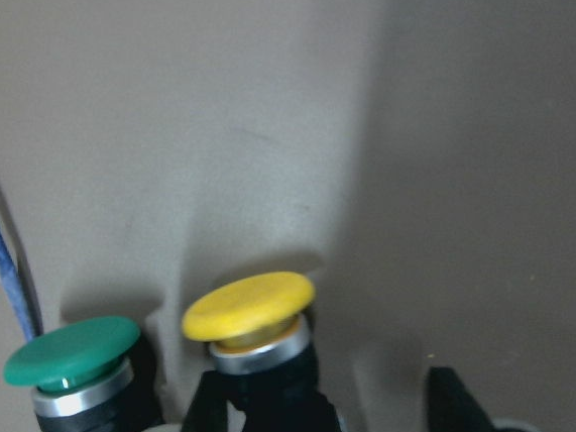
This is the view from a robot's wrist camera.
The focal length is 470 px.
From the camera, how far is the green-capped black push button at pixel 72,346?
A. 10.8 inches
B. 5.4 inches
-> B.
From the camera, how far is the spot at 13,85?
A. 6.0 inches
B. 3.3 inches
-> A.
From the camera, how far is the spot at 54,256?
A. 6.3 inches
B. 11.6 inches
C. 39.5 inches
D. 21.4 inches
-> A.
